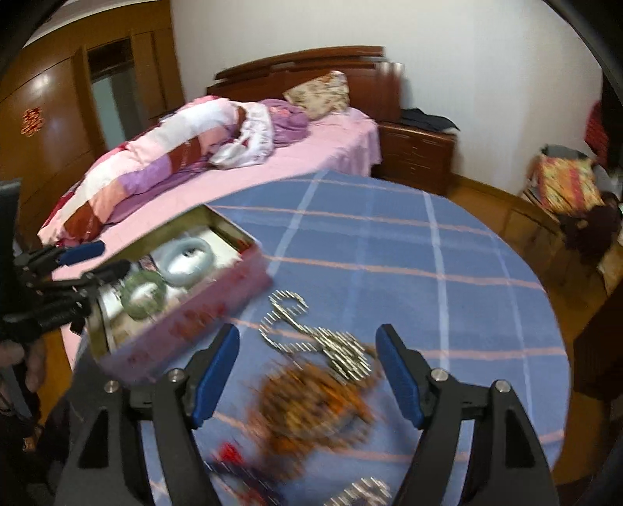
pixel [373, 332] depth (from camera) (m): 0.197
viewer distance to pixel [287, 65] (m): 1.506
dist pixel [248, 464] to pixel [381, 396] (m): 0.113
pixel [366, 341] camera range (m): 0.192
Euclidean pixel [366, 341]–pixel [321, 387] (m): 0.062
